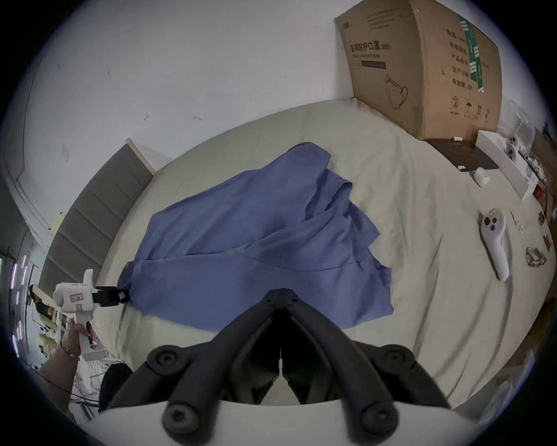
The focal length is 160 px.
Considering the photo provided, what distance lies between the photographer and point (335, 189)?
0.968 ft

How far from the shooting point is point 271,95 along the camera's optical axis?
72.7cm

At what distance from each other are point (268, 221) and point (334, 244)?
12.8 cm

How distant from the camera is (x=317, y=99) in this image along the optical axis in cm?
73.9

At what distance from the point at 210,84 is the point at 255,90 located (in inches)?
10.10

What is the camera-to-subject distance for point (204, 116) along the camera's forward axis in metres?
0.796

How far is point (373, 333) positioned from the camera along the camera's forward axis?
0.487ft

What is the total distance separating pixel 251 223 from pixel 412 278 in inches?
11.37

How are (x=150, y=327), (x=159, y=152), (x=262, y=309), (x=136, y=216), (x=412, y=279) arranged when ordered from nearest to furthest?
(x=262, y=309) < (x=412, y=279) < (x=150, y=327) < (x=136, y=216) < (x=159, y=152)

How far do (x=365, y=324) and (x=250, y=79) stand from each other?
104.5 centimetres

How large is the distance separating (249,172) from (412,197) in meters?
0.387

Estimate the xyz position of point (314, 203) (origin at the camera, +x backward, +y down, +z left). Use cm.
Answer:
(-29.4, -3.5, -6.5)

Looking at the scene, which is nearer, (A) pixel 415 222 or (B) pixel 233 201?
(A) pixel 415 222

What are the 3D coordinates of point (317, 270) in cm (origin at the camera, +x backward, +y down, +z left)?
(-22.0, 6.5, -5.5)

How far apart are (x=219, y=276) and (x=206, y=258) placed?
2.30 inches

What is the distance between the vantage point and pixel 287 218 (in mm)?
289

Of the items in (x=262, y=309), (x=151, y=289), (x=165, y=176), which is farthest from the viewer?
(x=165, y=176)

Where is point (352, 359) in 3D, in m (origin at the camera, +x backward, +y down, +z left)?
(-0.042, 0.049, -0.027)

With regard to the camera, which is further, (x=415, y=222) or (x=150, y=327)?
(x=150, y=327)

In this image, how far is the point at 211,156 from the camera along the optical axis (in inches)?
26.08

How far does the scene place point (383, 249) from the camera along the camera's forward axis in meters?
0.207

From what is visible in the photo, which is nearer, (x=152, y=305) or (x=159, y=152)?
(x=152, y=305)

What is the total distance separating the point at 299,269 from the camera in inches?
9.04
